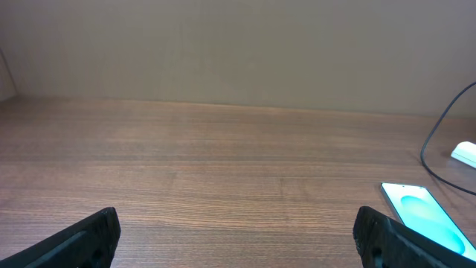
distance, fingertips to the phone at (429, 218)	35.6cm
